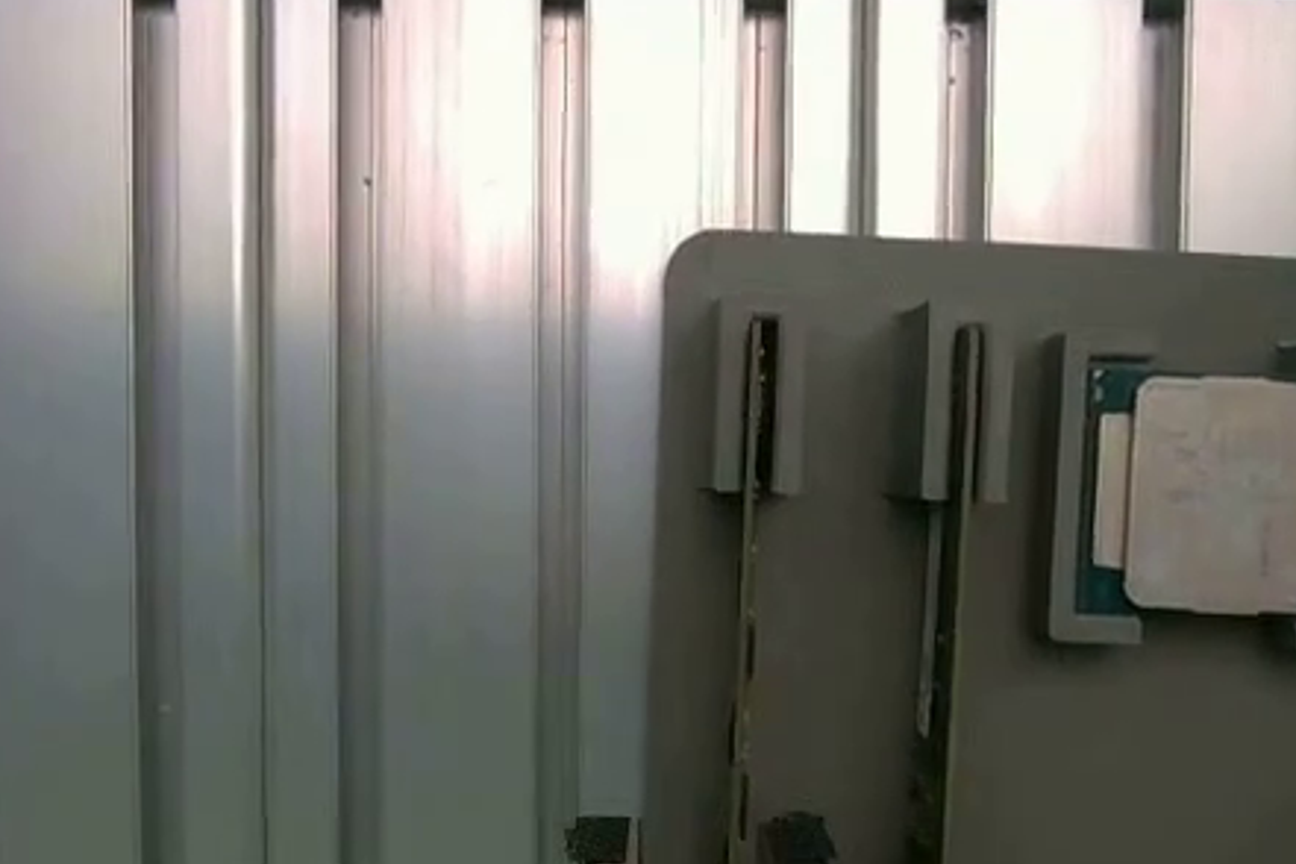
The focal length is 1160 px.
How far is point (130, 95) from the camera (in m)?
0.226
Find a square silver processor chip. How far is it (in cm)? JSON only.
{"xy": [1238, 504], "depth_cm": 21.2}
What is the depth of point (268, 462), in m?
0.230
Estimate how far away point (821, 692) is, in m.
0.226
